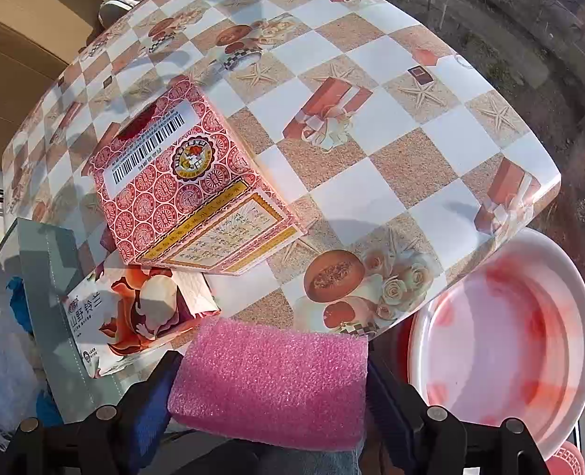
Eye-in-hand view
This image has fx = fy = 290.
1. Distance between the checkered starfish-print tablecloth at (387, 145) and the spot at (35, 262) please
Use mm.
roughly 400 mm
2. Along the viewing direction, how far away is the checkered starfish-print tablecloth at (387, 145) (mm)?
roughly 259 mm
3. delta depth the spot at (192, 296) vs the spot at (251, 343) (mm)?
roughly 124 mm
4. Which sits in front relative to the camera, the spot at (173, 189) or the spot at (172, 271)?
the spot at (173, 189)
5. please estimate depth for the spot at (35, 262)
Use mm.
roughly 236 mm
